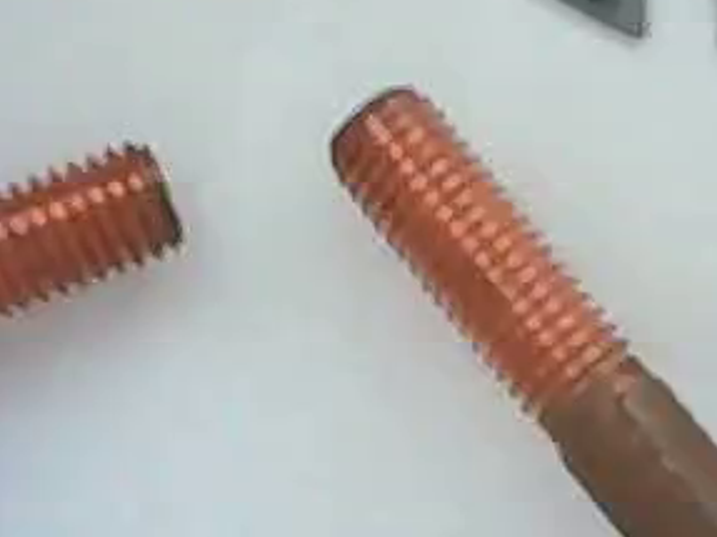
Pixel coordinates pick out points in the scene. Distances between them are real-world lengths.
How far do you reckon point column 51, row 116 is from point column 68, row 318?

3.4 centimetres.

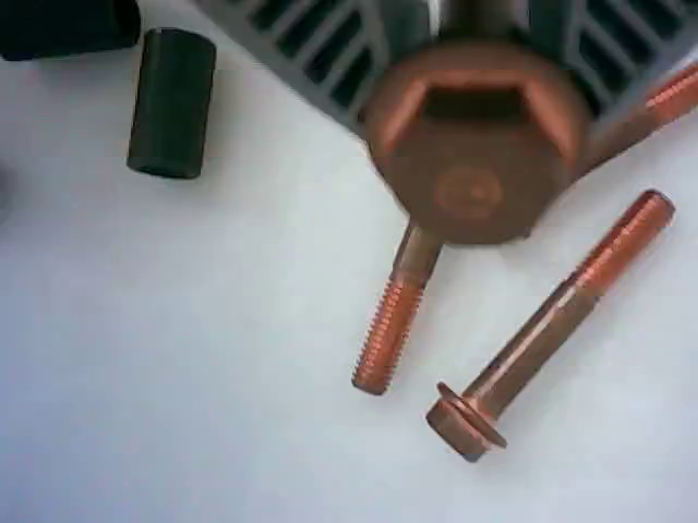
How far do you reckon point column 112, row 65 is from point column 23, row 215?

8.2 centimetres.

